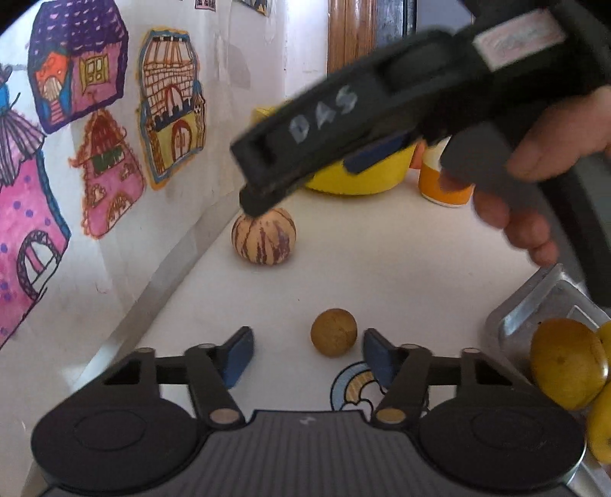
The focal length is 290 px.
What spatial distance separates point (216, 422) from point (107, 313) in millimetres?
99

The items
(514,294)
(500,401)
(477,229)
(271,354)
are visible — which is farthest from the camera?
(477,229)

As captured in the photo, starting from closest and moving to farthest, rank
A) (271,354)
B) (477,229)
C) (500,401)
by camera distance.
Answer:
(500,401) → (271,354) → (477,229)

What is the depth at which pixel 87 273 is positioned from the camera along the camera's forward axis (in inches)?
3.91

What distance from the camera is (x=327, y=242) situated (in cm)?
24.9

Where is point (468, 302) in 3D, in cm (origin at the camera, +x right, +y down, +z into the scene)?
(12.5, 2.9, 19.4)

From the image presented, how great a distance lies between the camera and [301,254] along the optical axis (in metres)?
0.234

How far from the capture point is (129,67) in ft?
0.312

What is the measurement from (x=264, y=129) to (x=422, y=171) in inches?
12.28

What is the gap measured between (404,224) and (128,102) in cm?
26.6

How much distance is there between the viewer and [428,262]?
9.18 inches

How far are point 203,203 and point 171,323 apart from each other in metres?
0.100

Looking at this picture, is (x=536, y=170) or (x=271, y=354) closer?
(x=536, y=170)

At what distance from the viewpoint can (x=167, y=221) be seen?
16.4 centimetres

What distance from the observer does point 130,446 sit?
4.2 centimetres

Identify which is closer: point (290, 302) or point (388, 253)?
point (290, 302)

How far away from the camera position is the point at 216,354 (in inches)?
4.04

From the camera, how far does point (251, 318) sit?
0.176 meters

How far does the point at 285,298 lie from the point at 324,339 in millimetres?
53

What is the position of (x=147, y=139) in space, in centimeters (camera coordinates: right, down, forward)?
(-8.9, -6.9, 12.7)

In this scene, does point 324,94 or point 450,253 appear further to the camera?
point 450,253

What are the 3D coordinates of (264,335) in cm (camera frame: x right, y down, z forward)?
(-2.6, 4.2, 16.5)

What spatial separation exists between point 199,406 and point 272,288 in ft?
0.460
